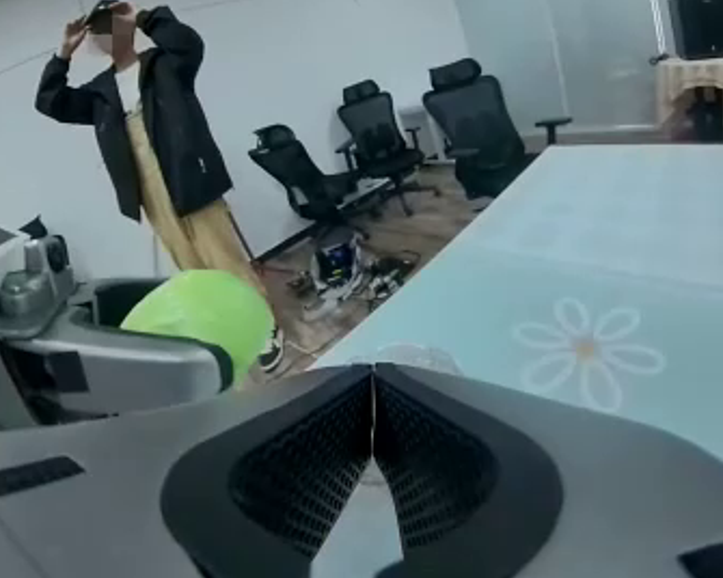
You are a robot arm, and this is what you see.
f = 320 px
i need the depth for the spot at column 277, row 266 103.4 in
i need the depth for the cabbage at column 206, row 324 6.8 in
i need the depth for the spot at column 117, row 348 5.2 in
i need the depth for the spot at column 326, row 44 91.9 in
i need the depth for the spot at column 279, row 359 68.5 in
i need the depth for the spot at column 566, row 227 19.2 in
